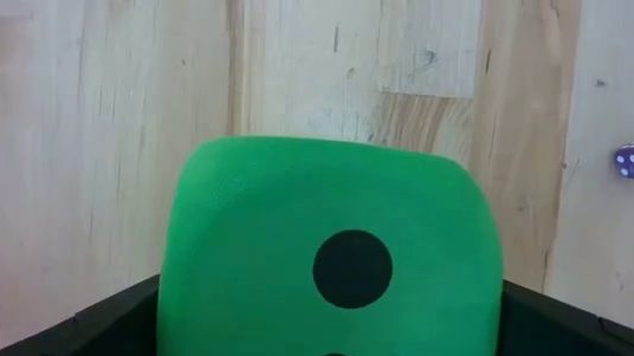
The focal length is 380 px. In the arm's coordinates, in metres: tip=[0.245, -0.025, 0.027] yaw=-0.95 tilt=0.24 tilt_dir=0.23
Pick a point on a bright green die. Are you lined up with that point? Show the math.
Bright green die: pixel (330, 289)
Spot straight below the gripper: (323, 283)
Error right in the image ≈ -0.003 m
Error up in the image ≈ 0.007 m
Image right, in the arm's axes = (cos(yaw), sin(yaw)) = (cos(-0.95), sin(-0.95)) = (0.582, -0.813)
Image up, in the arm's axes = (-sin(yaw), cos(yaw)) = (0.813, 0.582)
Move = error right · image right + error up · image up = -0.003 · (0.582, -0.813) + 0.007 · (0.813, 0.582) = (0.004, 0.007) m
Goal = tip + move = (0.245, -0.025) + (0.004, 0.007) = (0.249, -0.018) m
Distance to move = √(0.004² + 0.007²) = 0.008 m
Lined up (within 0.02 m)? 0.008 < 0.02, so yes
